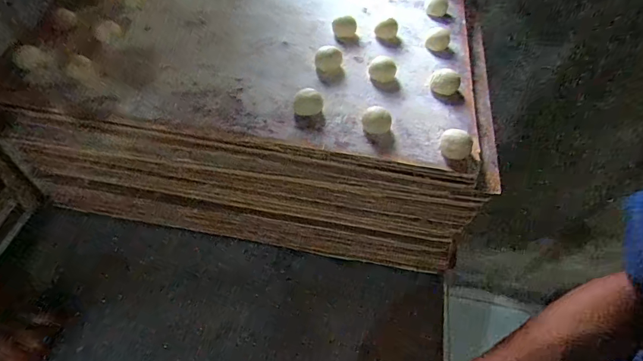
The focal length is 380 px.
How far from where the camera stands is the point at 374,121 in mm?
428

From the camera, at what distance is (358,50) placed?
0.521m

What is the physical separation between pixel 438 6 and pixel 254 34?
0.932 ft

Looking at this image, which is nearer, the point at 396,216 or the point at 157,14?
the point at 396,216

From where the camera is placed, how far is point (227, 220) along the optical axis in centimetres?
54.5

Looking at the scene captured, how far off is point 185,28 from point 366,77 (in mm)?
277

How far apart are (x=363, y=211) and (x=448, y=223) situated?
10.2 centimetres

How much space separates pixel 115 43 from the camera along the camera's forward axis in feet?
1.664

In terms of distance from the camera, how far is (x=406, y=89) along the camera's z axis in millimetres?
474

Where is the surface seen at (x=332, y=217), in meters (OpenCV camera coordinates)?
(0.014, 0.048, 0.505)

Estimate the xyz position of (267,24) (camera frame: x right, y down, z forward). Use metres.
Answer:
(-0.079, -0.228, 0.553)

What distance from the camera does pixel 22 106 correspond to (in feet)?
1.581

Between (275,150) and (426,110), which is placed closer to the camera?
(275,150)

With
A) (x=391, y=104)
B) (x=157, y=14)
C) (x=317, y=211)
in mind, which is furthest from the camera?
(x=157, y=14)

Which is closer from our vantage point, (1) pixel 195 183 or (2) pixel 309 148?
(2) pixel 309 148

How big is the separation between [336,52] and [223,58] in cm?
14.8

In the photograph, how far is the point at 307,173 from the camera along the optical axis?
44.1cm

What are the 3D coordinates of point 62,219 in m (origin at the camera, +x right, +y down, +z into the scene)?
(-0.366, 0.056, 0.528)

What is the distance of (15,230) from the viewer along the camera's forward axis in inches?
19.94

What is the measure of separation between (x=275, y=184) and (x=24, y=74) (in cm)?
35.6

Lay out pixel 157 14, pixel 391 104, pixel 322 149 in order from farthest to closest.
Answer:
1. pixel 157 14
2. pixel 391 104
3. pixel 322 149

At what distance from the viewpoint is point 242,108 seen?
1.434ft
